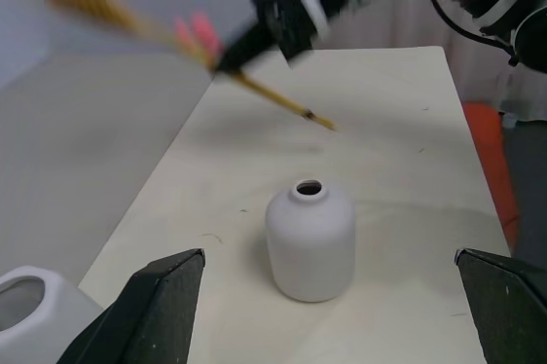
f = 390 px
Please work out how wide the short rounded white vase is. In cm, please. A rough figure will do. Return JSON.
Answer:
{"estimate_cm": 6}
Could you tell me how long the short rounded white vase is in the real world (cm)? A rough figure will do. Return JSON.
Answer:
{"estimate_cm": 9}
